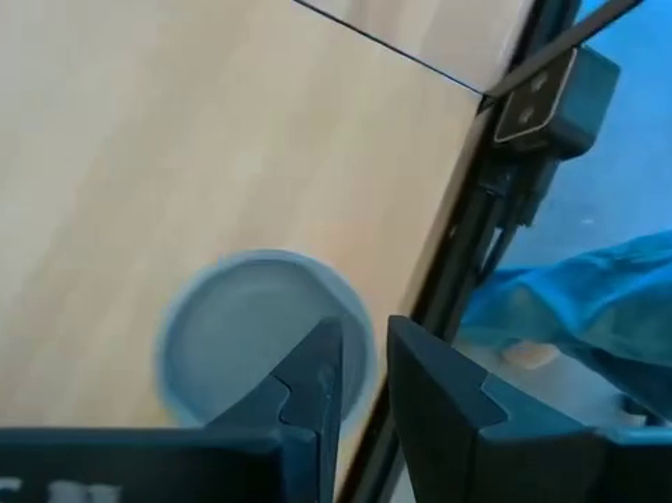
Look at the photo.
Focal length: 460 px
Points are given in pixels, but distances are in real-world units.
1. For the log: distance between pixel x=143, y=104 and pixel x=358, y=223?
Roughly 10.3 cm.
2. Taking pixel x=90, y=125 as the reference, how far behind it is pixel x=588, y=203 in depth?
Roughly 104.3 cm.
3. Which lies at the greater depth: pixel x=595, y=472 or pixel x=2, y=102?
Pixel x=2, y=102.
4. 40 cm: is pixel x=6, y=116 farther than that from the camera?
No.
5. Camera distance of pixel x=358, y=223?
Roughly 20.2 cm.
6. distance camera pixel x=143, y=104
Roughly 18.5 cm.
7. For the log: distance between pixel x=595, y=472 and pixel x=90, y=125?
Roughly 20.0 cm.
